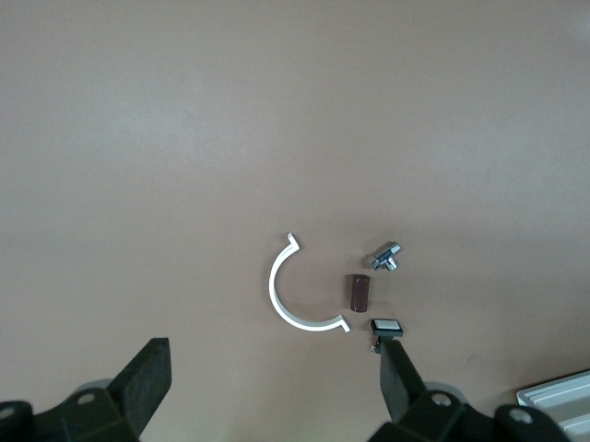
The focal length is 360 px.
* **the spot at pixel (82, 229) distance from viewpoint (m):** 0.61
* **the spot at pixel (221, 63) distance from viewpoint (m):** 0.57
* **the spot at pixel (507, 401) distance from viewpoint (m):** 0.68
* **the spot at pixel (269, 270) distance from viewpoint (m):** 0.63
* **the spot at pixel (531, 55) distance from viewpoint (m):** 0.58
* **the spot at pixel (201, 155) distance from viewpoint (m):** 0.60
